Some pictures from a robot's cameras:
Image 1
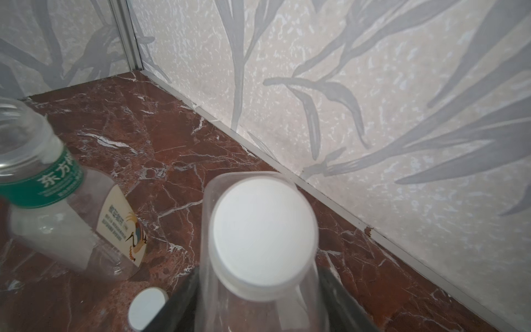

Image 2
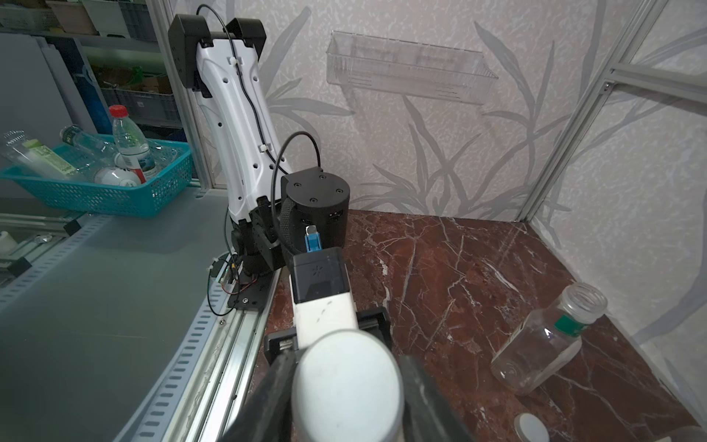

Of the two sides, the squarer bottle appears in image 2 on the right.
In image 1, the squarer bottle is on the left.
